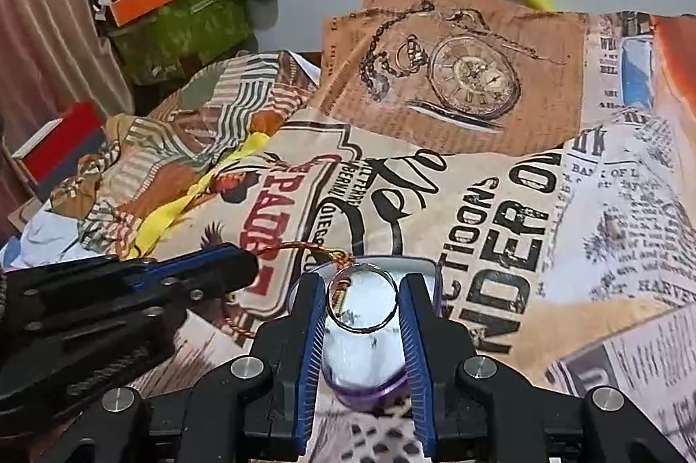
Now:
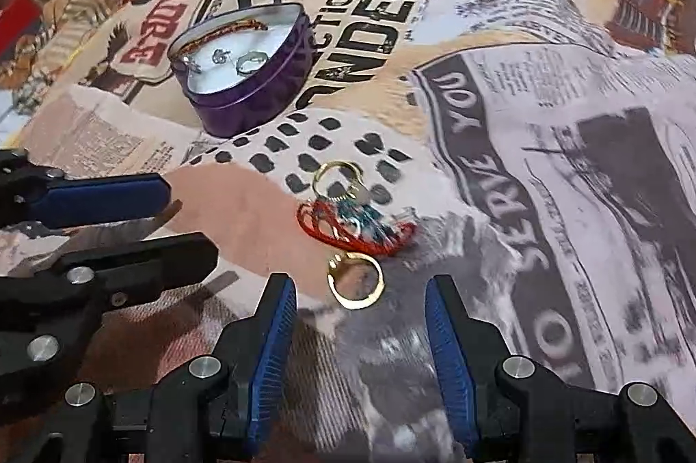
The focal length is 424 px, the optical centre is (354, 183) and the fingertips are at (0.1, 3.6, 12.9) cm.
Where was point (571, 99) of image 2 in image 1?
[691, 369]
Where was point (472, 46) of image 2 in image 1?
[612, 331]
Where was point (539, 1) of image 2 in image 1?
[664, 239]
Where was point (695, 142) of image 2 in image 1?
out of view
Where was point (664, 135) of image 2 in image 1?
out of view
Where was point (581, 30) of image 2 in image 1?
out of view
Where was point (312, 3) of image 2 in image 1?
[434, 235]
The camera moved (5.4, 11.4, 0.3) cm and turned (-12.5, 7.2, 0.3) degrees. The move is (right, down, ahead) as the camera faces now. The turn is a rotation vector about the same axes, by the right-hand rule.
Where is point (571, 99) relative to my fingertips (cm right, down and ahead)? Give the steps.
In image 1: (691, 369)
Lens distortion: too large to triangulate
Estimated depth: about 21.1 cm
Right of the camera: about 12.1 cm
Down from the camera: about -4.7 cm
Offset = (right, down, depth) - fingertips = (12.1, -4.7, 21.1) - (0.1, 3.6, 12.9) = (12.0, -8.3, 8.2) cm
Between the fingers? no
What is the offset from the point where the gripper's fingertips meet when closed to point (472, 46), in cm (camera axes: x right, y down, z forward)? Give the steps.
In image 1: (612, 331)
Lens distortion: too large to triangulate
Estimated depth: about 22.3 cm
Right of the camera: about 6.6 cm
Down from the camera: about -7.7 cm
Offset = (right, down, depth) - fingertips = (6.6, -7.7, 22.3) - (0.1, 3.6, 12.9) = (6.5, -11.3, 9.4) cm
Between the fingers? no
